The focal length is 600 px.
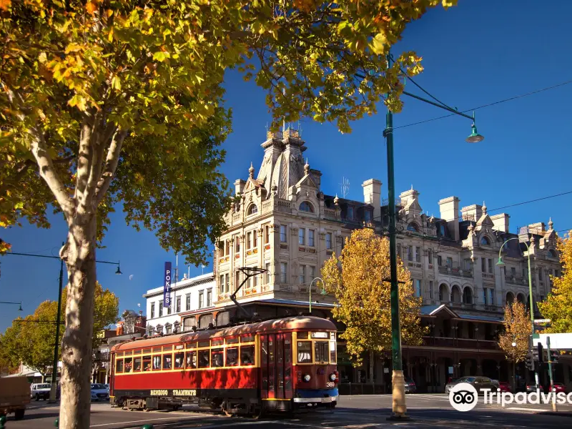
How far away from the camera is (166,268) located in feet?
217

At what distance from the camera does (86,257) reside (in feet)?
32.6

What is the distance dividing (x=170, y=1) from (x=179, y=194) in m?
10.8

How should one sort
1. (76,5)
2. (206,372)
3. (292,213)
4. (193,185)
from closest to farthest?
1. (76,5)
2. (193,185)
3. (206,372)
4. (292,213)

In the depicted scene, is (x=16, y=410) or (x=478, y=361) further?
(x=478, y=361)

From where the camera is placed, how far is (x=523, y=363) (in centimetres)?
6466

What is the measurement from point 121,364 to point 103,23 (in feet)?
76.8

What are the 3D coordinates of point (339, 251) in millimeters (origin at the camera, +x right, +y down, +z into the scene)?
(5232, 3569, 57919)

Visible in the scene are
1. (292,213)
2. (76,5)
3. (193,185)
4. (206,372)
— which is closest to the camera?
(76,5)

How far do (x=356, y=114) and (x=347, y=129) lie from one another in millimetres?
350

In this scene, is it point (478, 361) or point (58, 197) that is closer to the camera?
point (58, 197)

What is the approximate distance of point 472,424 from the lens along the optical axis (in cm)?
1787

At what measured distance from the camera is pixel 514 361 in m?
62.9

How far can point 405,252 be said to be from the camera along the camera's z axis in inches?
2458

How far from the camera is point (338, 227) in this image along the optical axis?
5845 centimetres

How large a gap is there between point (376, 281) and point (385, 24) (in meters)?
40.5

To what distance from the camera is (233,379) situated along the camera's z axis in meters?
21.7

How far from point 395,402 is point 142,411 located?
14.5 meters

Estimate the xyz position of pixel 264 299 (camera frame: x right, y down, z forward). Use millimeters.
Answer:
(-1879, 7373, 51601)

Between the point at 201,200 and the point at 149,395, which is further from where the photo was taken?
the point at 149,395

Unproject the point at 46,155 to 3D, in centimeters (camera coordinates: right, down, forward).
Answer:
(-414, -102, 1037)

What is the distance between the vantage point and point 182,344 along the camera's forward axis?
25000 mm

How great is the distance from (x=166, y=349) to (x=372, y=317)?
24.4 metres
